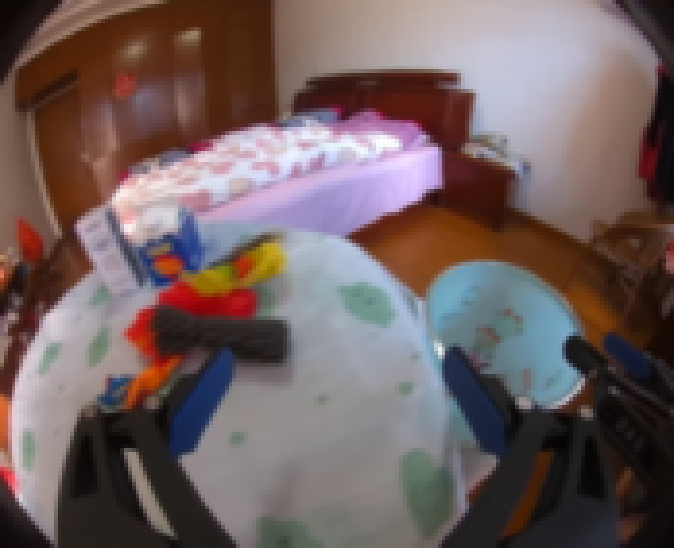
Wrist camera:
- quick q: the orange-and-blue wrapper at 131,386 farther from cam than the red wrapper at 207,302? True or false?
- False.
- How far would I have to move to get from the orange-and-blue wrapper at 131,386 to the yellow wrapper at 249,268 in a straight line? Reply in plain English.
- Looks like 16.7 cm.
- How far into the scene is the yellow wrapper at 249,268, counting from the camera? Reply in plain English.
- 25.2 cm or so.
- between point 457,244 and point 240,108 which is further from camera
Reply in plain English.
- I think point 240,108.
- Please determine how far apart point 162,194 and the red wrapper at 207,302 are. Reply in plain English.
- Best guess: 81.7 cm.
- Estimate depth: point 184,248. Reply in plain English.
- It's about 28.9 cm away.
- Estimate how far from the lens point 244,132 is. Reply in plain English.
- The depth is 169.1 cm.
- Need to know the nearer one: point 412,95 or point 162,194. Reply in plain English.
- point 162,194
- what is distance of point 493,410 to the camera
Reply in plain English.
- About 6.3 cm.
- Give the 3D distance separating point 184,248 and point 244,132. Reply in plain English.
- Somewhere around 184.5 cm.
